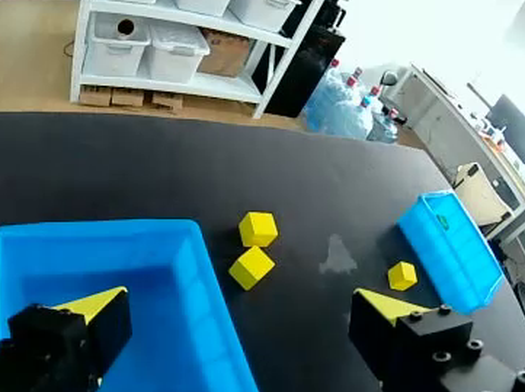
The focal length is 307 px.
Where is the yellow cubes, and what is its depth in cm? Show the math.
Position in the image: (249, 266)
Edge pixels: (237, 281), (265, 253)
Size in the image = √((265 − 237)² + (281 − 253)²) = 40 px
Actual size ≈ 4.1 cm
Depth = focal length × actual size / size in the image = 307 × 4.1 / 40 = 31.5 cm
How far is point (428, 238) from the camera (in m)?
0.44
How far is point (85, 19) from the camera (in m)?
1.10
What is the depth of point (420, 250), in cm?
45.0
